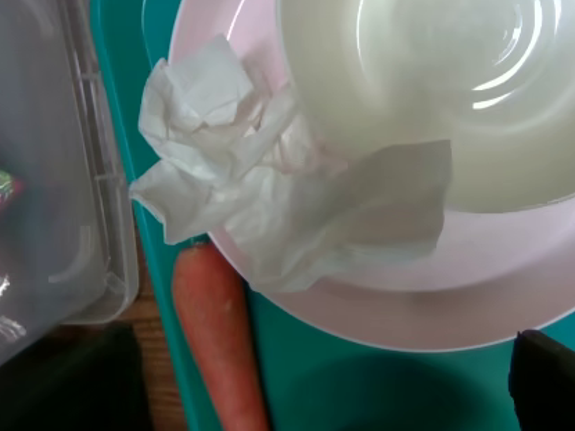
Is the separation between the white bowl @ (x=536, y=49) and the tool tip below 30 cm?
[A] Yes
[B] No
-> [A] Yes
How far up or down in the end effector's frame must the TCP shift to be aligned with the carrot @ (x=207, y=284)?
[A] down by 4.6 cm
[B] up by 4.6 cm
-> [A] down by 4.6 cm
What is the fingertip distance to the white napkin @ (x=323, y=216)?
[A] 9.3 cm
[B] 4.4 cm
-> [B] 4.4 cm
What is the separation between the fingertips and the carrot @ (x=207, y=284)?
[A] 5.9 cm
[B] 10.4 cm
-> [B] 10.4 cm
